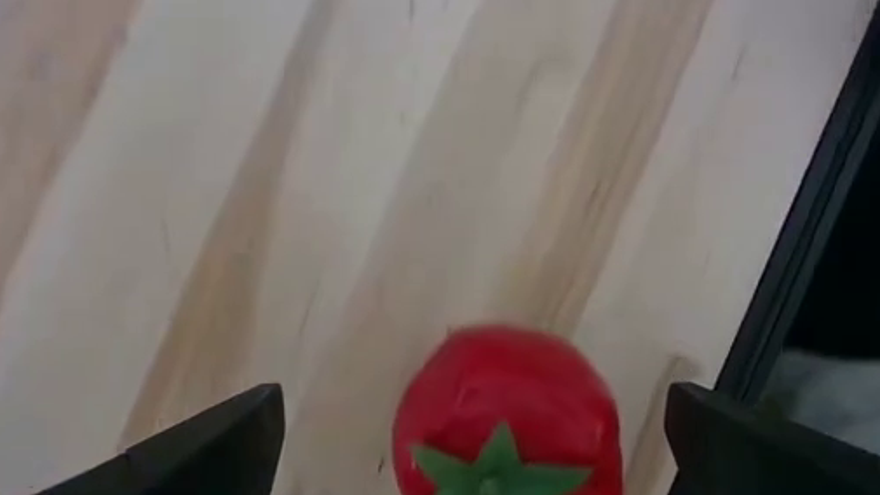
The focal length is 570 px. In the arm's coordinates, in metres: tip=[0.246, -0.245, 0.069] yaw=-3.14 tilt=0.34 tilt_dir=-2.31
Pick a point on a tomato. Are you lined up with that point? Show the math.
Tomato: at (509, 448)
Going straight down, the gripper lands at: (403, 337)
Gap right in the image ≈ 0.014 m
Gap up in the image ≈ -0.018 m
Image right, in the arm's axes = (cos(yaw), sin(yaw)) = (cos(-3.14), sin(-3.14)) = (-1.000, -0.002)
Image up, in the arm's axes = (-sin(yaw), cos(yaw)) = (0.002, -1.000)
Move = gap right * image right + gap up * image up = 0.014 * (-1.000, -0.002) + (-0.018) * (0.002, -1.000) = (-0.014, 0.018) m
Goal = tip + move = (0.246, -0.245) + (-0.014, 0.018) = (0.232, -0.227) m
Distance to move = sqrt((-0.014)^2 + 0.018^2) = 0.023 m
Lined up (within 0.02 m)? 0.023 >= 0.02, so no
